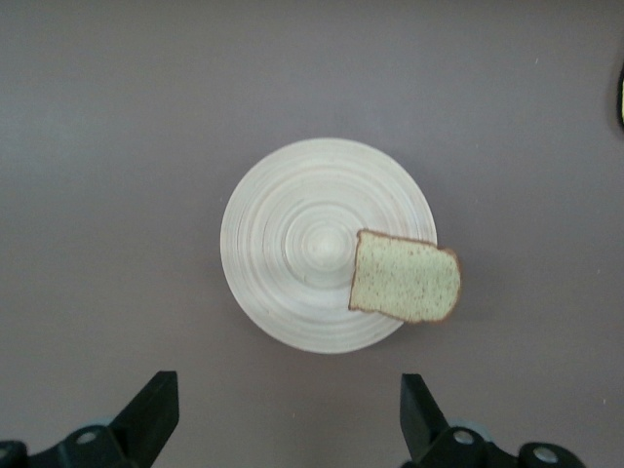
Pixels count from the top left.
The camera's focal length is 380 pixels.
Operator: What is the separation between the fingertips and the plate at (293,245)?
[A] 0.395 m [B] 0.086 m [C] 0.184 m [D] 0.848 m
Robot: A
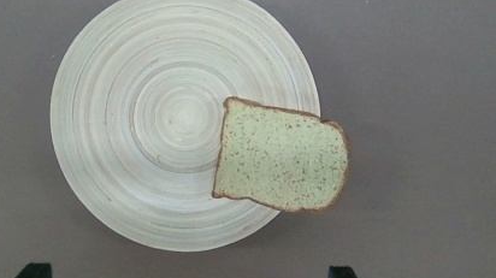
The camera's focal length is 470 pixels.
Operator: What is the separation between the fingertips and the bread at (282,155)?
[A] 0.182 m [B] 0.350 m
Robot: B
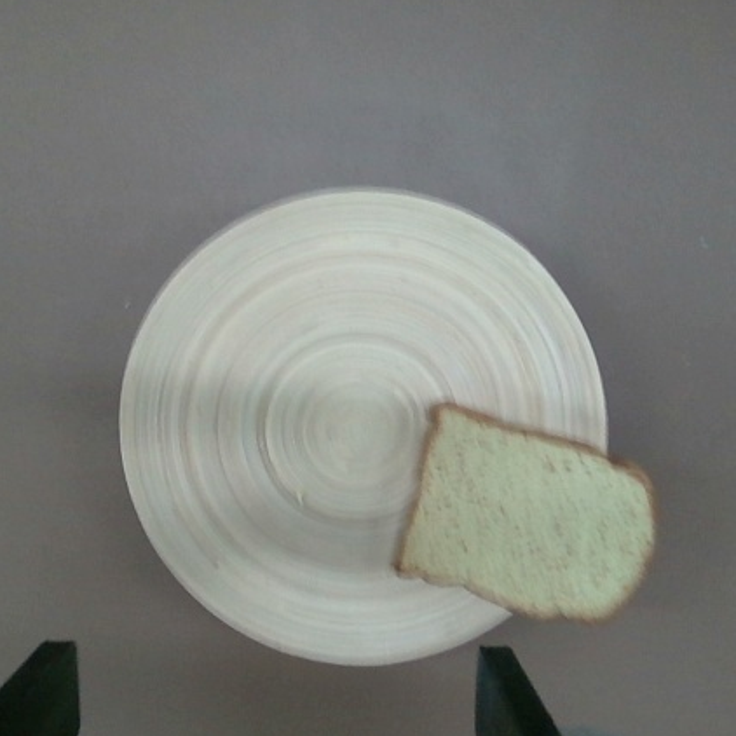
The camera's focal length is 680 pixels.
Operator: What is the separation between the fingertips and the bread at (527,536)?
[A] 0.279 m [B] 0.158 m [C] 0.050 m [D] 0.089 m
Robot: A
